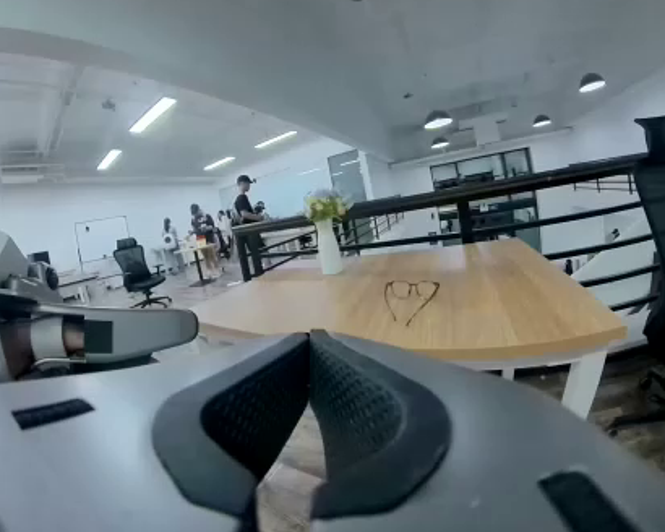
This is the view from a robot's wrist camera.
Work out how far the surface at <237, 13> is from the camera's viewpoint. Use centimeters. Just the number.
144
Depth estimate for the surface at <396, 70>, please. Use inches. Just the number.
128
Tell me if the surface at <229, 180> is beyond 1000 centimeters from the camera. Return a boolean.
false
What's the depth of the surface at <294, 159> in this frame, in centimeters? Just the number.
567
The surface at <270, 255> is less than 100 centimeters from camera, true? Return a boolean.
false
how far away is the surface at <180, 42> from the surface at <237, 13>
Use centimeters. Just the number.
84
